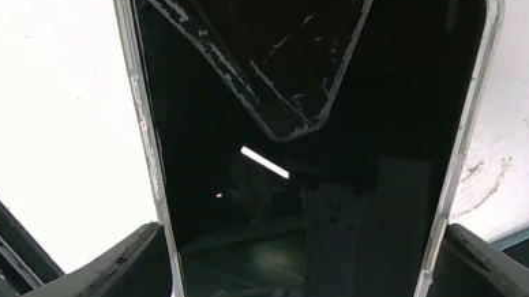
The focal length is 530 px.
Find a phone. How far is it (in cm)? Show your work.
Location: (306, 236)
Edges: (154, 193), (464, 149)
Span in pixels = sqrt((464 - 154)^2 + (193 - 149)^2) = 313 px
Real span: about 7.5 cm
Depth = focal length * real span / span in pixels = 530 * 7.5 / 313 = 12.7 cm
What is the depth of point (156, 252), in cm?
12.4
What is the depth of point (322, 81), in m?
0.102
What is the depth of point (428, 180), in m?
0.126
